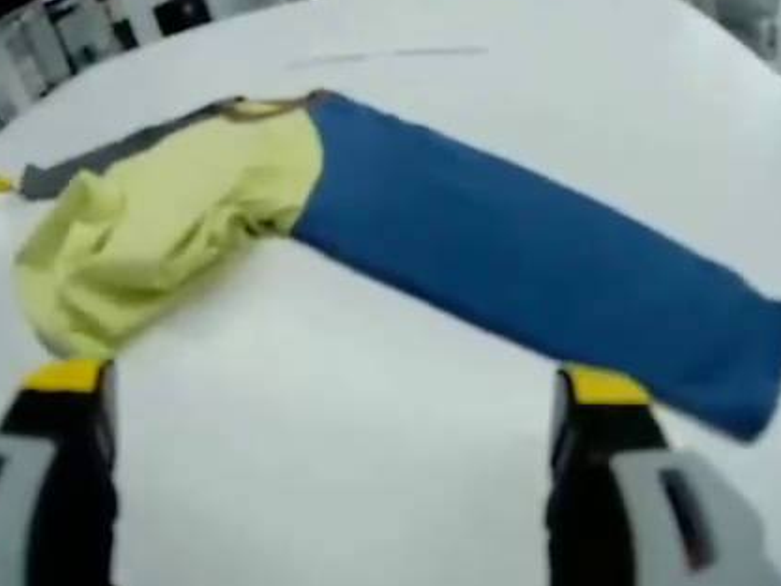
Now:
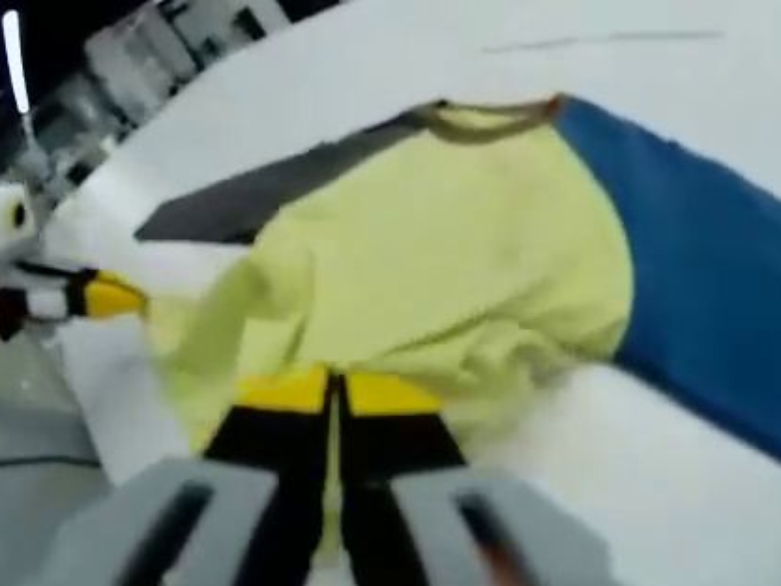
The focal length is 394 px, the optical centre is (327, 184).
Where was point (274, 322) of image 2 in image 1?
[90, 225]
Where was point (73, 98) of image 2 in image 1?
out of view
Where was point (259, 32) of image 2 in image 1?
[132, 43]
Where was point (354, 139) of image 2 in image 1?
[171, 123]
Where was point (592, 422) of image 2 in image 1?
[272, 273]
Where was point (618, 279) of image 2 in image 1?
[306, 190]
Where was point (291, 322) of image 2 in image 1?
[102, 226]
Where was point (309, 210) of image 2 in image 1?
[128, 168]
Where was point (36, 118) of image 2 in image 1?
out of view
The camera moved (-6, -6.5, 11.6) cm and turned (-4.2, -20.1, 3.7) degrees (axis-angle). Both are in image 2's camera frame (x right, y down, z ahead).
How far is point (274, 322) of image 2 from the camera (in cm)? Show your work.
Match in image 1: (90, 225)
Lens distortion: too large to triangulate
Depth by eye ≈ 25.0 cm
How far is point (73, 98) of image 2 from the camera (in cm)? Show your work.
Match in image 1: out of view, so can't triangulate
Depth by eye ≈ 487.4 cm
